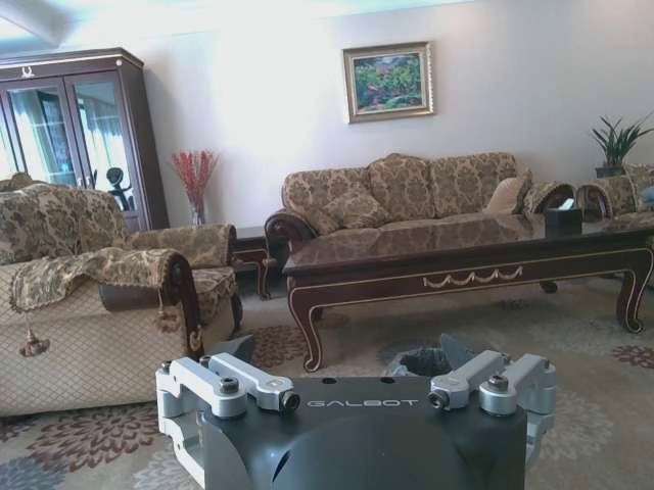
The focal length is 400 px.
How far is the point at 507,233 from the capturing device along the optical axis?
199.8 cm

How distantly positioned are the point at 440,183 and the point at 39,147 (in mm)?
3394

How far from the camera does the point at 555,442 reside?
1221mm

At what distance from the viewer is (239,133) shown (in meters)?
3.669

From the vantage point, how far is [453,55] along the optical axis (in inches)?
141.84

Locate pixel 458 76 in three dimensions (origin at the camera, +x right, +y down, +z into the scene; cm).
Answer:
(116.6, -157.8, 363.3)

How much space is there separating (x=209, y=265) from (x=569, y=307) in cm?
205.6

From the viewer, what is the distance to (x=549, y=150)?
12.310ft

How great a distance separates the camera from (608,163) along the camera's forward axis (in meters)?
3.602

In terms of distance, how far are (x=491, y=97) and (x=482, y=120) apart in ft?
0.716

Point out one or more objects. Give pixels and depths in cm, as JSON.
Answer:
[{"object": "bin", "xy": [424, 359], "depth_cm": 137.1}]

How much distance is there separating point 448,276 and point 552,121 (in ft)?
9.102

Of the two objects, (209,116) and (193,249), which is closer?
(193,249)

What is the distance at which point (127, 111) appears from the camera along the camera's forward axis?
10.555 feet

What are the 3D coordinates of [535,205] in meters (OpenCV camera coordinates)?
(1.497, -0.323, 2.913)

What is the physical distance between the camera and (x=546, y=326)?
6.781ft

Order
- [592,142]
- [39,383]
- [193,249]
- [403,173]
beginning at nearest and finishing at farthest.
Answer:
[39,383]
[193,249]
[403,173]
[592,142]

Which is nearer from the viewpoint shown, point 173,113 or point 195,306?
point 195,306
